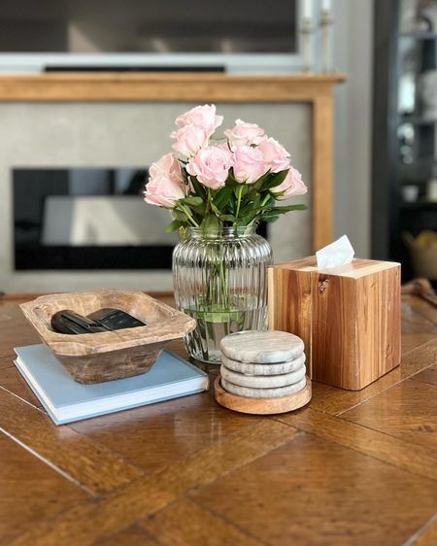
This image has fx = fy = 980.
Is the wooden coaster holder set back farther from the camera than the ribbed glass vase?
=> no
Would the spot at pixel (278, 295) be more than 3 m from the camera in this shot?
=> no
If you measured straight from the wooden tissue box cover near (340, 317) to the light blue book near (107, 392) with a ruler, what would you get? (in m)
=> 0.30 m
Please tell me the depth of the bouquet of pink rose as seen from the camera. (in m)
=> 1.25 m
